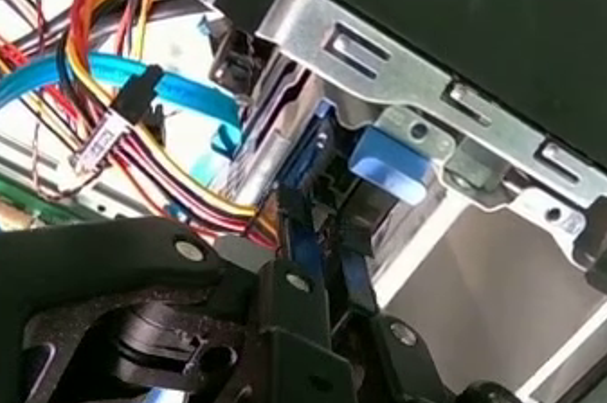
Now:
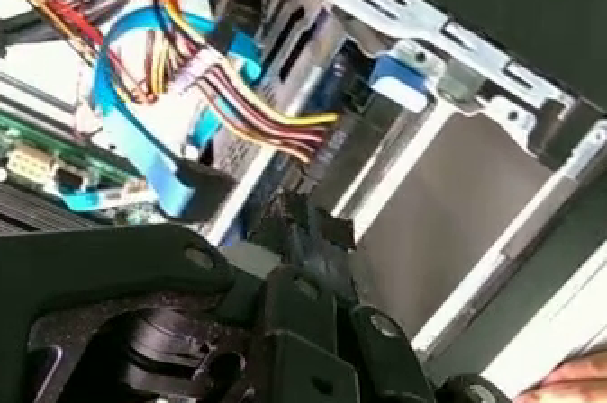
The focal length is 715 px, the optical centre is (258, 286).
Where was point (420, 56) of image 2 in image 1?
[418, 130]
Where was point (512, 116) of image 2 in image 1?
[551, 214]
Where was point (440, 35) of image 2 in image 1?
[441, 102]
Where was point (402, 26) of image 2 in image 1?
[384, 87]
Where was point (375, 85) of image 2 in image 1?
[357, 167]
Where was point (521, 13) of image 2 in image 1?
[560, 76]
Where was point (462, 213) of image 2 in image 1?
[495, 321]
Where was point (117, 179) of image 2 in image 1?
hidden
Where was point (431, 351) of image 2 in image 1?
out of view
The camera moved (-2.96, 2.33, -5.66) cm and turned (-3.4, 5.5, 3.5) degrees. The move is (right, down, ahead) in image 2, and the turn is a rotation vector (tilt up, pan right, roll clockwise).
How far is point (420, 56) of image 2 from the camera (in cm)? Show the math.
Match in image 1: (418, 130)
Lens distortion: small
With the camera's turn undone = (418, 130) rotated by (3.4, -5.5, -3.5) degrees = (338, 80)
Parallax in x = 338 − 420 = -82 px
Pixels from centre = 338 − 258 = 80 px
Depth = (focal length × move right − pixels from centre × move ahead) ÷ parallax = (715 × (-2.96) − 80 × (-5.66)) ÷ (-82) = (-2116.4 − (-452.8)) ÷ (-82) = -1663.6 ÷ (-82) = 20.3 cm
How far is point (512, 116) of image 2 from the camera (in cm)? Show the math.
Match in image 1: (551, 214)
Lens distortion: small
With the camera's turn undone = (551, 214) rotated by (3.4, -5.5, -3.5) degrees = (470, 159)
Parallax in y = 159 − 116 = 43 px
Pixels from centre = 159 − 286 = -127 px
Depth = (focal length × move down − pixels from centre × move ahead) ÷ parallax = (715 × 2.33 − (-127) × (-5.66)) ÷ 43 = (1665.95 − 718.82) ÷ 43 = 947.13 ÷ 43 = 22.0 cm
